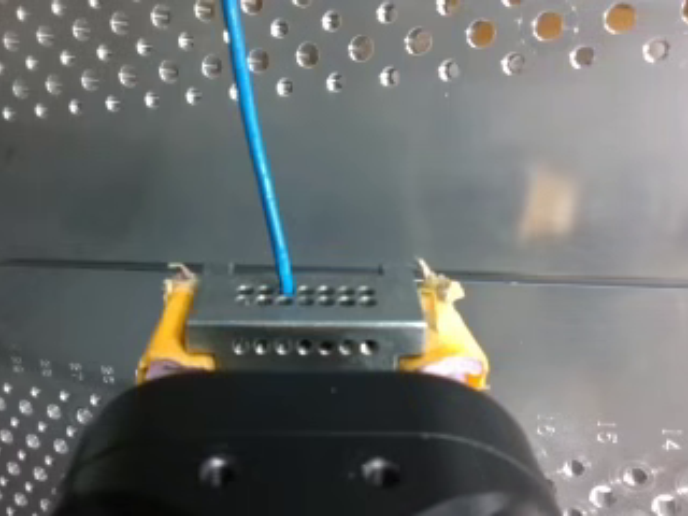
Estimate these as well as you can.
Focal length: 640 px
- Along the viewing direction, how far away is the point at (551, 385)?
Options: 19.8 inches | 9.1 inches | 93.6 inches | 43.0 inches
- 9.1 inches
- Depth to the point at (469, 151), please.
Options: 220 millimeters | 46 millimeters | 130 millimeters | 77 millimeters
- 220 millimeters
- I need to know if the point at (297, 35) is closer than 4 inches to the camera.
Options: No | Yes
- No
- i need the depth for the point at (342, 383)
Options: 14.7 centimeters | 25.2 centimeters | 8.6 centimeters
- 8.6 centimeters
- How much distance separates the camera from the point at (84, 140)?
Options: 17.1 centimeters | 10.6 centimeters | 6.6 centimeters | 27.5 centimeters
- 27.5 centimeters
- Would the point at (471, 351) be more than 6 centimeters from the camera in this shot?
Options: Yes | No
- Yes
